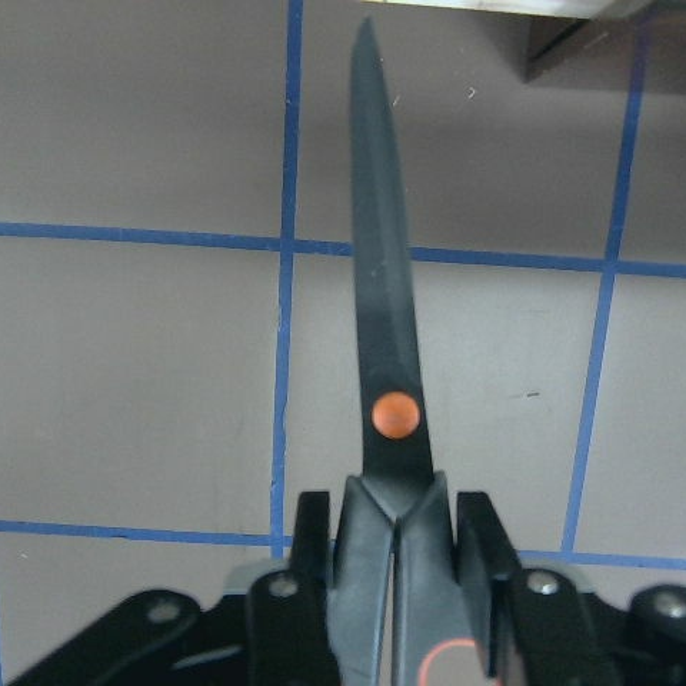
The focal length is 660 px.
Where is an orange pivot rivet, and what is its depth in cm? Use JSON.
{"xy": [396, 410], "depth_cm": 14.8}
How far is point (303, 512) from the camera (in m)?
0.148
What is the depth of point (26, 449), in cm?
52.0
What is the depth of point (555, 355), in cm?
50.0
